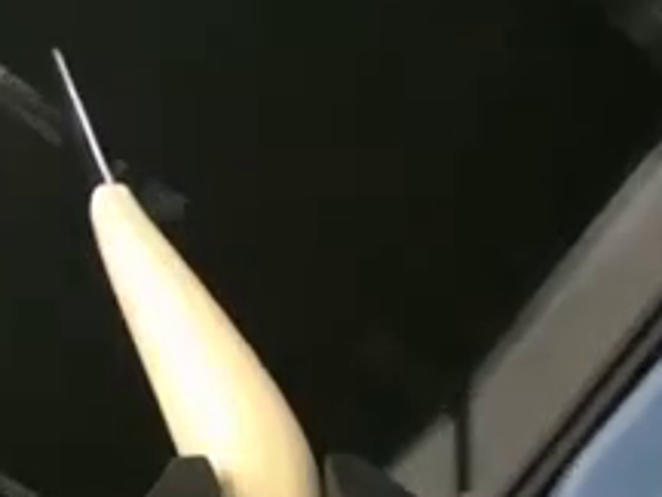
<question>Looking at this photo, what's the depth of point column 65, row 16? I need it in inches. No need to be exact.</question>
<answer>76</answer>
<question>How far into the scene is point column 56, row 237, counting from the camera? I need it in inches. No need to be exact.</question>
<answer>82</answer>
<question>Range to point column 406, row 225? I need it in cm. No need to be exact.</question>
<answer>212</answer>
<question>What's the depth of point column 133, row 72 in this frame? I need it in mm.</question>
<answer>1973</answer>
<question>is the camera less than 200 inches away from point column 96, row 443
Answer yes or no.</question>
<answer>yes</answer>
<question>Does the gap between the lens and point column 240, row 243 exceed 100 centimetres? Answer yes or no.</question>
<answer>yes</answer>
